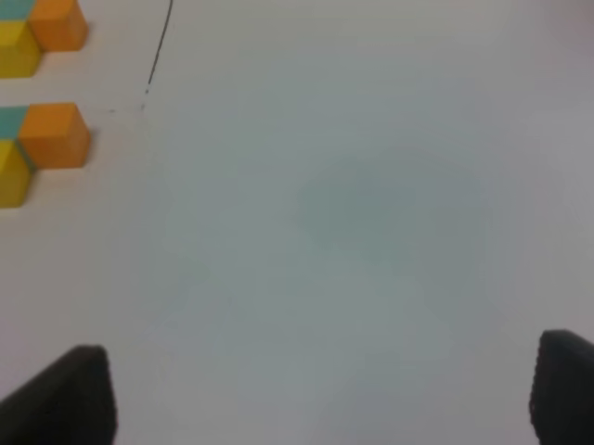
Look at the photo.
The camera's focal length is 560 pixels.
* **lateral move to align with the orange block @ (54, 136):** 19 cm left
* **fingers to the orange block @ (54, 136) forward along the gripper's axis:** 37 cm
